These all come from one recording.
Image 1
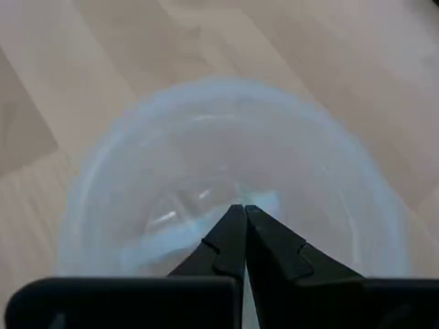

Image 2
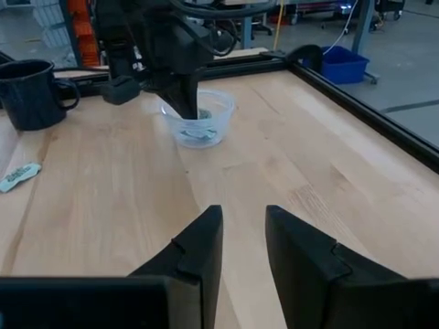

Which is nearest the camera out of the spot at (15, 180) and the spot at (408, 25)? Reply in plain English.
The nearer one is the spot at (15, 180).
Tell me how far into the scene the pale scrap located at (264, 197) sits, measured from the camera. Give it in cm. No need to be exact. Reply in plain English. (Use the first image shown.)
Depth: 16 centimeters.
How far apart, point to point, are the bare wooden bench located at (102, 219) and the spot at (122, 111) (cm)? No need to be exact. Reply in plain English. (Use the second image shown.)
Around 26 centimeters, point to point.
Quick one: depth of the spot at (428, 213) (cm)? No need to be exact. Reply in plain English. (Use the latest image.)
Maybe 32 centimeters.
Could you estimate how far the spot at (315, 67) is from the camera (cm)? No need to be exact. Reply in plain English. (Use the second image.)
It's roughly 69 centimeters from the lens.
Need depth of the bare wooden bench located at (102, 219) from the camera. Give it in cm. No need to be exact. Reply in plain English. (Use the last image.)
The bare wooden bench located at (102, 219) sits about 32 centimeters away.
